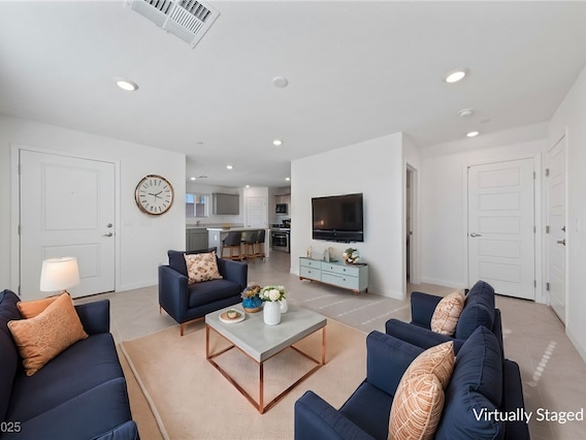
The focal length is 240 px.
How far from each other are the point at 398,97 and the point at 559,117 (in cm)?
191

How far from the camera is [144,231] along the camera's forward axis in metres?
4.14

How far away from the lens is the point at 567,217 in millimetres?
2399

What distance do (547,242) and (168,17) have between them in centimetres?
498

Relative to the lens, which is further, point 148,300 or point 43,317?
point 148,300

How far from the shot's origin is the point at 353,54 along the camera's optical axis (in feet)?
6.00

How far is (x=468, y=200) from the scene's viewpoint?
13.0 ft

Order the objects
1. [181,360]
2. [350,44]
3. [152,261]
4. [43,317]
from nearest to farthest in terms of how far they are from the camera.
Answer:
[43,317] → [350,44] → [181,360] → [152,261]

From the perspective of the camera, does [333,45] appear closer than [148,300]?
Yes

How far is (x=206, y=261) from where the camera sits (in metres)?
3.07

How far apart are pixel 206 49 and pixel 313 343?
269 centimetres

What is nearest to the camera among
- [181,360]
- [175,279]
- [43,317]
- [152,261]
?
[43,317]

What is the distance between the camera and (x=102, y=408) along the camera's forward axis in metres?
0.97

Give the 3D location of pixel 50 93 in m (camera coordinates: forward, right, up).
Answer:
(2.44, -2.51, 1.31)

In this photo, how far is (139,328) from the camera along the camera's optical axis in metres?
2.60

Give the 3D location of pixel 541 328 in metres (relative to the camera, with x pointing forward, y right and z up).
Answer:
(2.61, 2.74, -1.20)

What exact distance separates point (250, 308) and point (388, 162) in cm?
290

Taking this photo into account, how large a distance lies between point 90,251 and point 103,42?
10.2 feet

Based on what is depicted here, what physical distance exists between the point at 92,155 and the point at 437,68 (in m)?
4.59

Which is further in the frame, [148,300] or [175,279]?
[148,300]

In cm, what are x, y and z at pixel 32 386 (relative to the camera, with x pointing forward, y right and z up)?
(118, -130, -83)

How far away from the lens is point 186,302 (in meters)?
2.46

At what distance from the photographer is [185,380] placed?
1801mm
